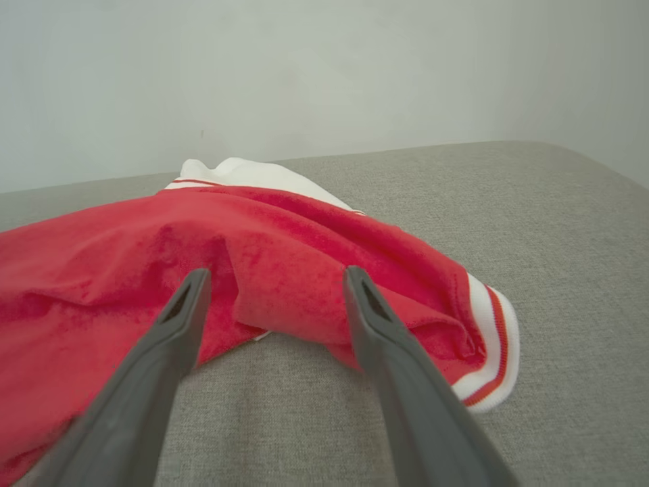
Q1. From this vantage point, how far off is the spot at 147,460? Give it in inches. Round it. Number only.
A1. 2

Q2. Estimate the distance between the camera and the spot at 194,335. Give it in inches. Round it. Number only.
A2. 3

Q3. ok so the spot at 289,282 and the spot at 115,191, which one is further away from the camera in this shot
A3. spot at 115,191

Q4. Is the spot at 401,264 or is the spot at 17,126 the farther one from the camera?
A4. spot at 17,126

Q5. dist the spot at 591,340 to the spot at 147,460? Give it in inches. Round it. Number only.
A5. 9

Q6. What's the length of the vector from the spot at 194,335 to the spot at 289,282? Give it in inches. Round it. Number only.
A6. 3

